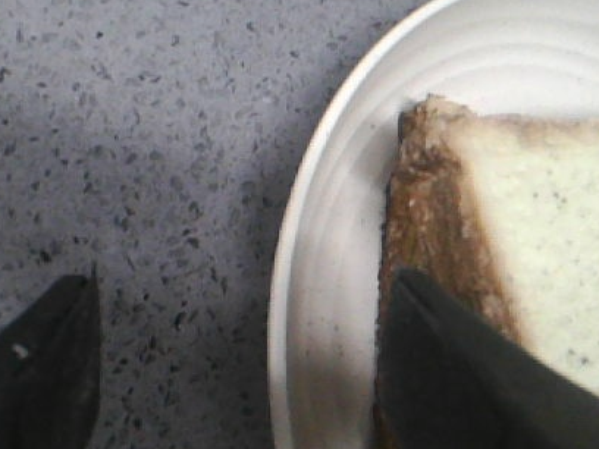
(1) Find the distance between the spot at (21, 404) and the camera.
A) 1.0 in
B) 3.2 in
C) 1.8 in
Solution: B)
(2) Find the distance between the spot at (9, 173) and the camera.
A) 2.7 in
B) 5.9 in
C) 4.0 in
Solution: B)
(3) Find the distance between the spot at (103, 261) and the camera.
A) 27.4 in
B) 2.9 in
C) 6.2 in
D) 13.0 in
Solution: C)
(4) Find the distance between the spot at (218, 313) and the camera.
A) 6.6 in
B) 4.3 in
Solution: A)
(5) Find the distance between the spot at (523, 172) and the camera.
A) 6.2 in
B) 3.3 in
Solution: A)
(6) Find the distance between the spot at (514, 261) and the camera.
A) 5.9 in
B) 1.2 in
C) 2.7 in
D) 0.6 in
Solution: A)
